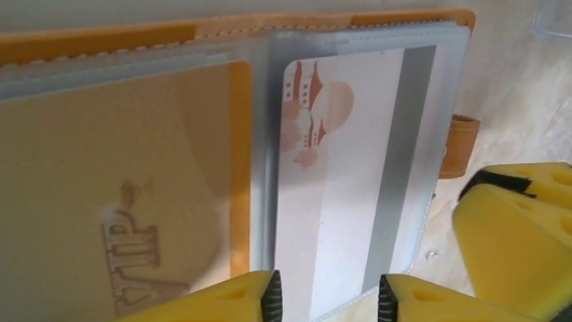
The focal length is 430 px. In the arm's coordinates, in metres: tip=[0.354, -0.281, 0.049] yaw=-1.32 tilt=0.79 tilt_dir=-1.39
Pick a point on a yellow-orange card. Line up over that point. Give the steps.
Yellow-orange card: at (130, 199)
Where the gripper would land: (276, 249)
Gap right in the picture ≈ -0.030 m
Gap up in the picture ≈ 0.029 m
Picture right, in the arm's axes = (cos(yaw), sin(yaw)) = (cos(-1.32), sin(-1.32)) = (0.248, -0.969)
Picture up, in the arm's axes = (-sin(yaw), cos(yaw)) = (0.969, 0.248)
Move = gap right × picture right + gap up × picture up = -0.030 × (0.248, -0.969) + 0.029 × (0.969, 0.248) = (0.021, 0.036) m
Target = tip + move = (0.354, -0.281) + (0.021, 0.036) = (0.375, -0.245) m
Distance to move = √(0.021² + 0.036²) = 0.042 m
Lined up before moving (within 0.02 m)? 0.042 ≥ 0.02, so no
